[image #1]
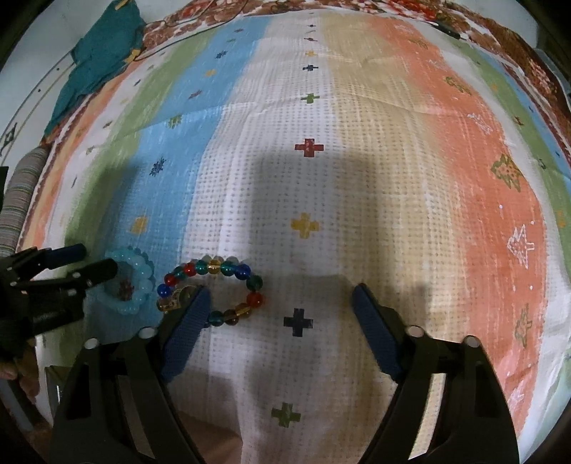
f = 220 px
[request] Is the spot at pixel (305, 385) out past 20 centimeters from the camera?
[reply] No
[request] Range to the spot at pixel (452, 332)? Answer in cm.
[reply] 9.5 centimeters
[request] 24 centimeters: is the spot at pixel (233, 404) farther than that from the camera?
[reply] No
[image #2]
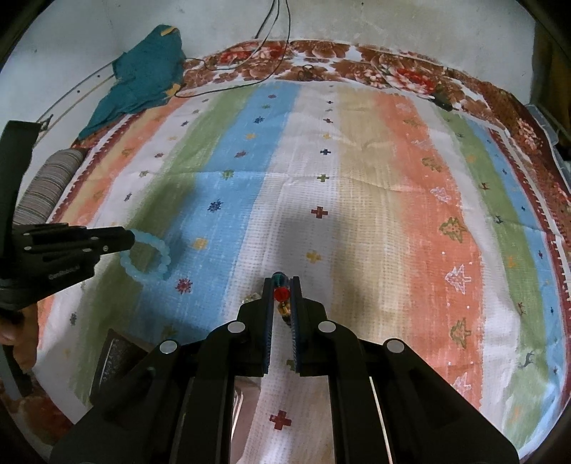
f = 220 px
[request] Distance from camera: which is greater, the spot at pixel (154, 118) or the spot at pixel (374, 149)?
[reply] The spot at pixel (154, 118)
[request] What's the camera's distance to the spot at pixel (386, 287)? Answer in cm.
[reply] 21.1 centimeters
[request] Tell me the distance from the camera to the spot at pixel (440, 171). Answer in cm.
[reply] 29.6 centimeters
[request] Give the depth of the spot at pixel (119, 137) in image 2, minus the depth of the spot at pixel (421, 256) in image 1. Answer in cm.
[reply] 36.1 centimeters
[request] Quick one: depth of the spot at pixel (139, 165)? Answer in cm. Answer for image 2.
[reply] 36.6 centimeters
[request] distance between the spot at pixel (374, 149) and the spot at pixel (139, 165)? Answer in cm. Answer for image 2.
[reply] 45.4 centimeters
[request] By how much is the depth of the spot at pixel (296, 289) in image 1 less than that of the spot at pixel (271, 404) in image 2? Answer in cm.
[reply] 3.3 centimeters
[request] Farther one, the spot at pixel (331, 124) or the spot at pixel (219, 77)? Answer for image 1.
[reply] The spot at pixel (219, 77)
